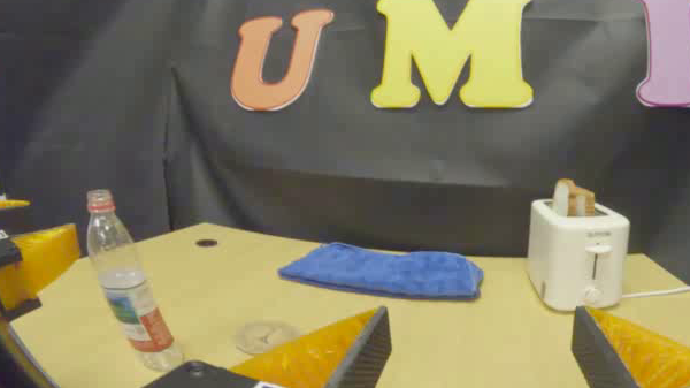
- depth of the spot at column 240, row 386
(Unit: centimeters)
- 8.6 cm
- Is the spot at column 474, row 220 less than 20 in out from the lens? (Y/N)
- N
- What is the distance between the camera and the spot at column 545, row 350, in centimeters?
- 40.1 cm
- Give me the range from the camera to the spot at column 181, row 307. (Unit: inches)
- 22.9 in
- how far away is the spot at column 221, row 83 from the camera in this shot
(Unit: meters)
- 1.118 m
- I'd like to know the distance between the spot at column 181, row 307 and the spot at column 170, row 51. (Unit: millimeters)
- 1033 mm
